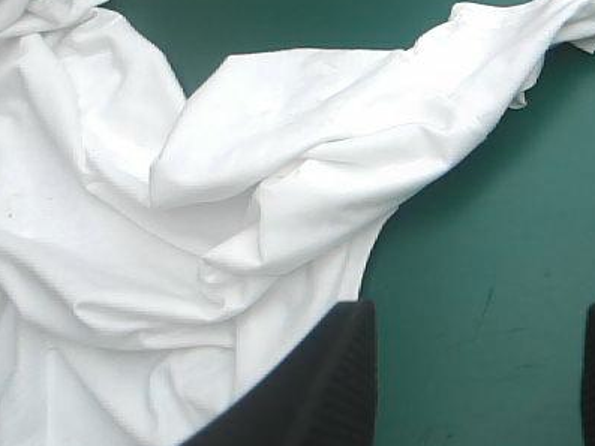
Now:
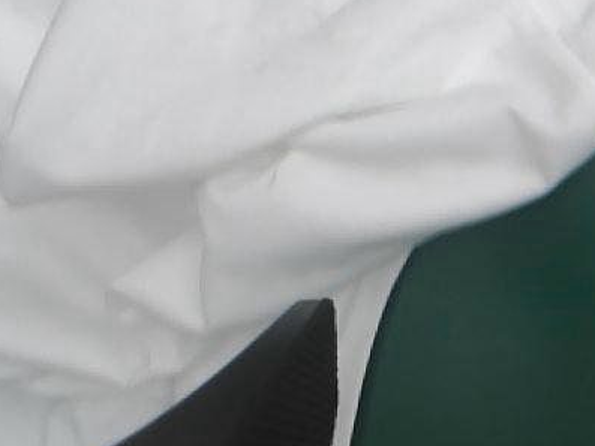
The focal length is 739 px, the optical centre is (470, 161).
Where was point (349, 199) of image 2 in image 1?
[340, 182]
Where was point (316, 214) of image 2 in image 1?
[322, 190]
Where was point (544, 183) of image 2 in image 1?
[446, 164]
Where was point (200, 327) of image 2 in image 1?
[258, 266]
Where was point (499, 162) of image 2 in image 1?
[420, 158]
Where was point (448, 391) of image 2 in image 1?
[408, 321]
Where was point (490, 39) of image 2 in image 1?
[410, 101]
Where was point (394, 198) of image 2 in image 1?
[364, 181]
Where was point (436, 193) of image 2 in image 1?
[387, 177]
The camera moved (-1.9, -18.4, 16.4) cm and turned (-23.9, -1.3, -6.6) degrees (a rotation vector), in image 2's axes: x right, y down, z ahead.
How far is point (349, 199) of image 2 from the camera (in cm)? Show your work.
Match in image 1: (340, 182)
Lens distortion: small
Without the rotation = (340, 182) rotated by (23.9, 1.3, 6.6) degrees = (364, -157)
Parallax in y = -157 - 199 = -356 px
Pixels from centre = -157 - 161 = -318 px
Depth = (focal length × move down - pixels from centre × move ahead) / parallax = (739 × (-18.4) - (-318) × 16.4) / (-356) = (-13597.6 - (-5215.2)) / (-356) = -8382.4 / (-356) = 23.5 cm
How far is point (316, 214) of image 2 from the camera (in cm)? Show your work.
Match in image 1: (322, 190)
Lens distortion: small
Without the rotation = (322, 190) rotated by (23.9, 1.3, 6.6) degrees = (345, -149)
Parallax in y = -149 - 214 = -363 px
Pixels from centre = -149 - 161 = -310 px
Depth = (focal length × move down - pixels from centre × move ahead) / parallax = (739 × (-18.4) - (-310) × 16.4) / (-363) = (-13597.6 - (-5084)) / (-363) = -8513.6 / (-363) = 23.5 cm
